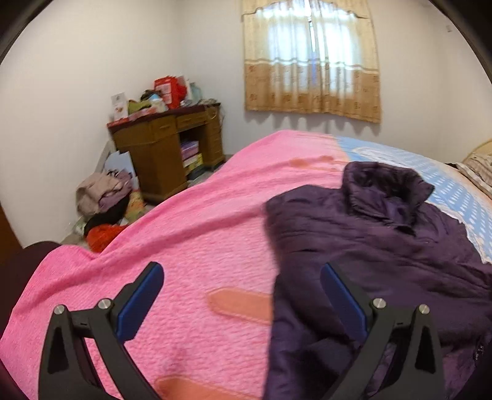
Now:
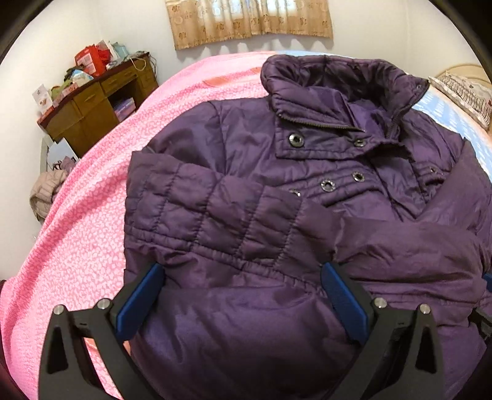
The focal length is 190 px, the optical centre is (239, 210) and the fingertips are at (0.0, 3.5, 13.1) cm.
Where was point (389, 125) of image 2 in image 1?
[407, 215]
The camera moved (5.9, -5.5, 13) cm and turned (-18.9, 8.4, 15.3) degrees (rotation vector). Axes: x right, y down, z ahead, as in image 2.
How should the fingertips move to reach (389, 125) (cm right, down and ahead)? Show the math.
Match in image 1: (407, 215)
Lens distortion: too large to triangulate
Estimated depth ≈ 16.2 cm
Right of the camera ≈ 18.6 cm
Down from the camera ≈ -10.7 cm
From the fingertips = (right, down, depth) − fingertips = (18.6, -10.7, 16.2) − (0.0, 3.5, 13.1) = (18.6, -14.2, 3.1) cm
Is that point where the fingertips would close? no
